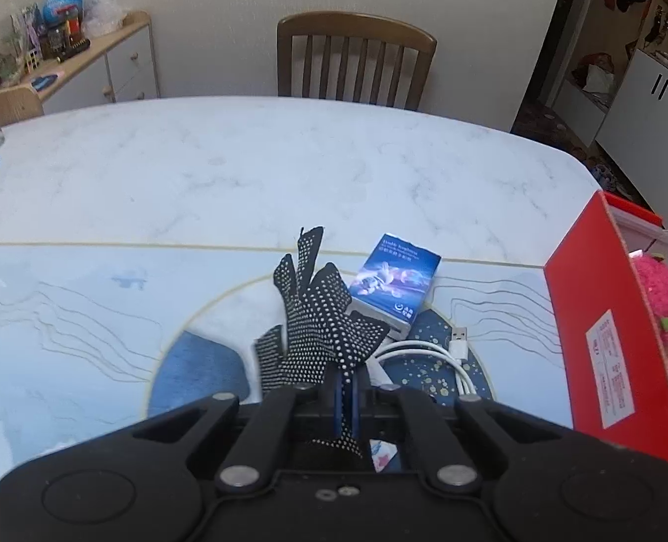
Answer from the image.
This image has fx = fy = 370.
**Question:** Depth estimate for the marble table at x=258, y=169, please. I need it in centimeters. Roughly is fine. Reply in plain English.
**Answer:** Seen from the camera, the marble table at x=258, y=169 lies at a depth of 38 centimetres.

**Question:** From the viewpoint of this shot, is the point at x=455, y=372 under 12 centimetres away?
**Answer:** nope

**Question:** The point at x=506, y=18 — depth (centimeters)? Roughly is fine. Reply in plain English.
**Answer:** In this image, the depth of the point at x=506, y=18 is roughly 86 centimetres.

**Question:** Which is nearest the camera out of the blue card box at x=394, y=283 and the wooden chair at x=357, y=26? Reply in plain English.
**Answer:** Comparing the blue card box at x=394, y=283 with the wooden chair at x=357, y=26, the nearer to the camera is the blue card box.

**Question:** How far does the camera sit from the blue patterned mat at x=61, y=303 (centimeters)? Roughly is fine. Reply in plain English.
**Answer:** The camera is separated from the blue patterned mat at x=61, y=303 by 25 centimetres.

